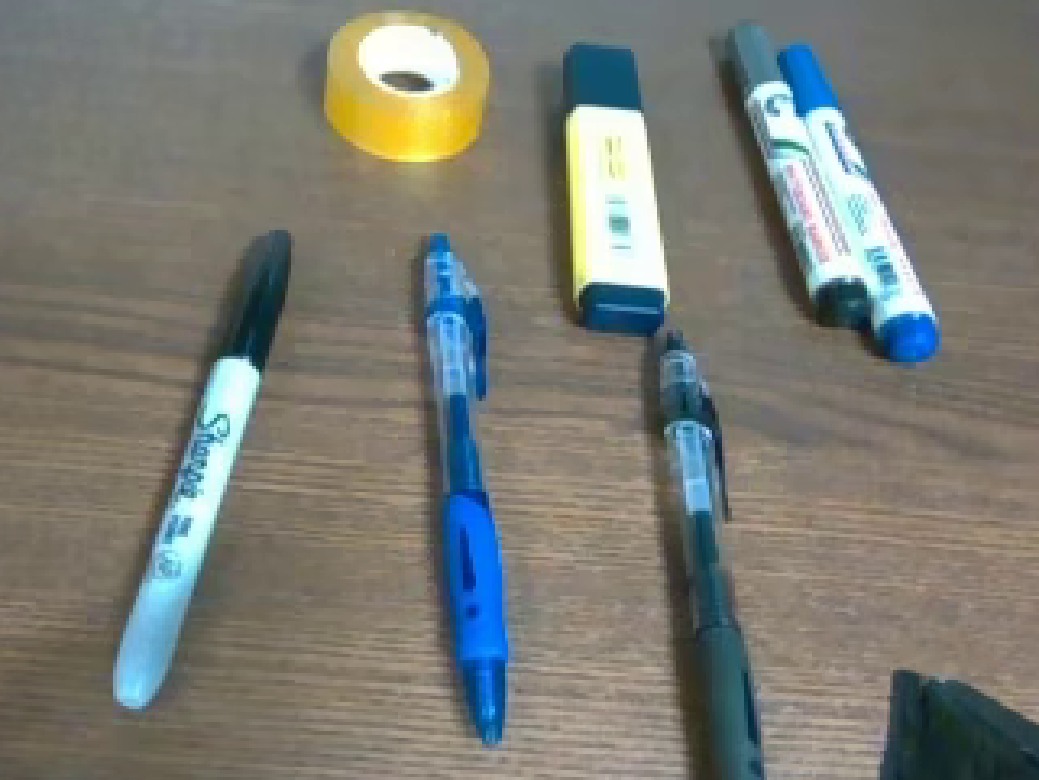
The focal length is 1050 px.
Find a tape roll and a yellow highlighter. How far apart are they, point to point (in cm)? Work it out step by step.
Tape roll: at (409, 72), depth ≈ 35.3 cm
Yellow highlighter: at (616, 237), depth ≈ 30.0 cm
Difference across the image ≈ 8.4 cm
Depth difference = 35.3 - 30.0 = 5.3 cm
Straight-line distance = sqrt(difference across the image^2 + depth difference^2) = sqrt(8.4^2 + 5.3^2) = 9.9 cm
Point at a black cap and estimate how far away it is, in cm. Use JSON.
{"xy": [263, 270], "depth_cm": 28.6}
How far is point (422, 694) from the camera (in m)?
0.22
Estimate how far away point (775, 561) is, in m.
0.25
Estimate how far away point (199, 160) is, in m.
0.33
